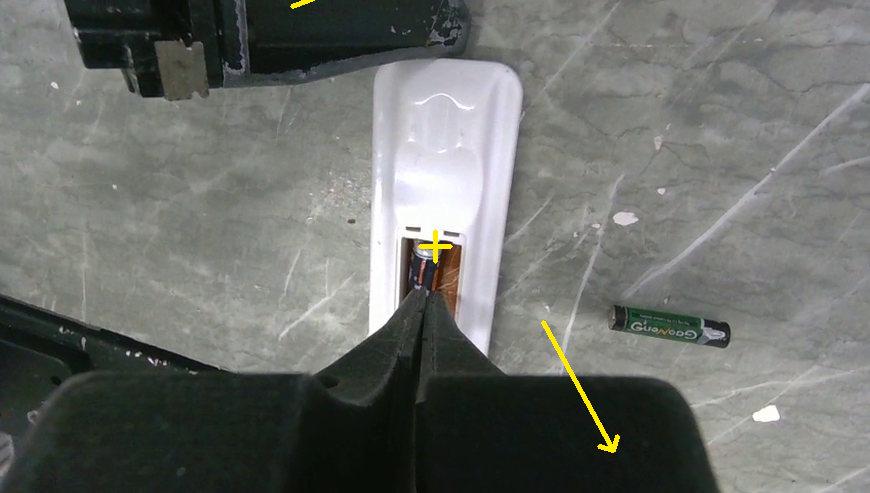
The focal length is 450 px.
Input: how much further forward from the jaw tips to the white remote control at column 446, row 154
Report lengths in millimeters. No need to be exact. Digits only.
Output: 44
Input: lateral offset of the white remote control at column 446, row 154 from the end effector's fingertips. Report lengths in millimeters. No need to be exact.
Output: 7 right
